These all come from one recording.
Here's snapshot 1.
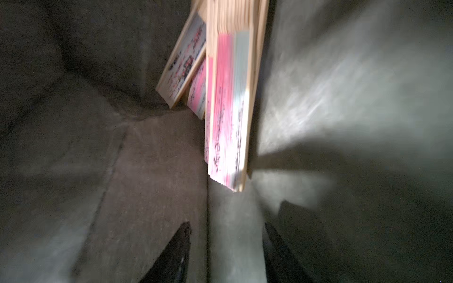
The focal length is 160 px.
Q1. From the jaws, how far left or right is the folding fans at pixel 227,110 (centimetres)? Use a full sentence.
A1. To be in line with the folding fans at pixel 227,110, the fingertips should slide 0.1 centimeters to the right.

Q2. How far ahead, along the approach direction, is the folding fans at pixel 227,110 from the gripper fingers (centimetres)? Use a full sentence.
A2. The along-axis distance from the fingertips to the folding fans at pixel 227,110 works out to 6.1 centimeters.

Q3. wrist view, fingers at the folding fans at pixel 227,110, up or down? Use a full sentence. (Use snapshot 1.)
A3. The gripper, to aim squarely at the folding fans at pixel 227,110, must move in the image up.

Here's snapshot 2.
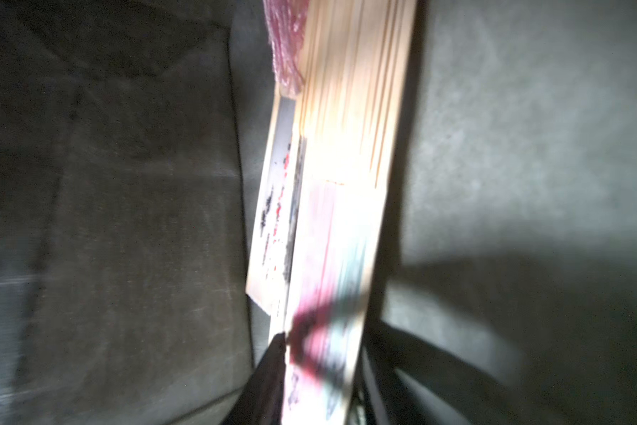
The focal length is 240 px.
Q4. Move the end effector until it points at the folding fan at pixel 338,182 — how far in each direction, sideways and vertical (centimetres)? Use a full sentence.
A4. For the TCP to aim directly at the folding fan at pixel 338,182, the required in-plane correction is 0.5 centimeters to the right and 5.9 centimeters up.

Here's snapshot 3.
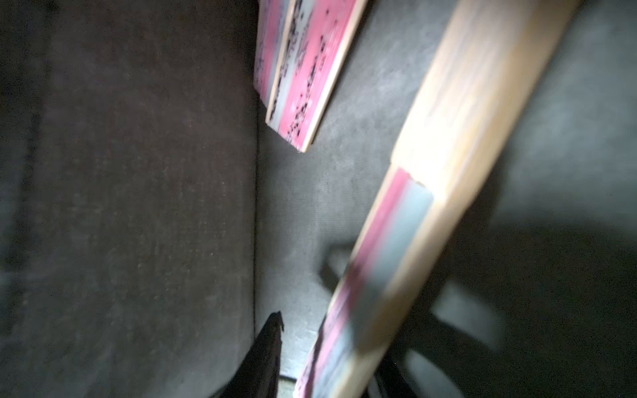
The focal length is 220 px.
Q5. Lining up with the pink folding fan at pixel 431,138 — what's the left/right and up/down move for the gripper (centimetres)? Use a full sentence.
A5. Before approaching the pink folding fan at pixel 431,138, the arm must first move 2.8 centimeters to the right and 7.5 centimeters up.

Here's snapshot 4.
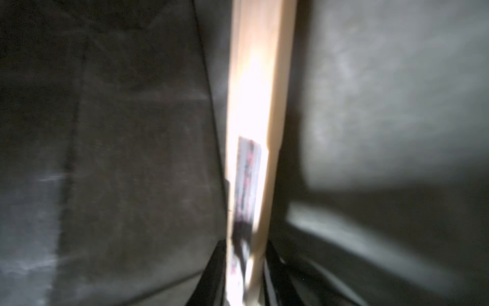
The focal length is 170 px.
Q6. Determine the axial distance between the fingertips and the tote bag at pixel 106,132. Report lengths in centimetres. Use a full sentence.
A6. The approach depth from the fingertips to the tote bag at pixel 106,132 is about 4.2 centimeters.

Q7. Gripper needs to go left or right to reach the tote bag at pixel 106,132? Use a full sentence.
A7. Measured against the claw, the tote bag at pixel 106,132 lies left.

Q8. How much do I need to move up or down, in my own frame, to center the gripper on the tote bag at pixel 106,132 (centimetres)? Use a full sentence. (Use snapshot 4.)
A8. On the wrist cam picture, the tote bag at pixel 106,132 is away from where the fingers aim, vertically, by 4.8 centimeters up.

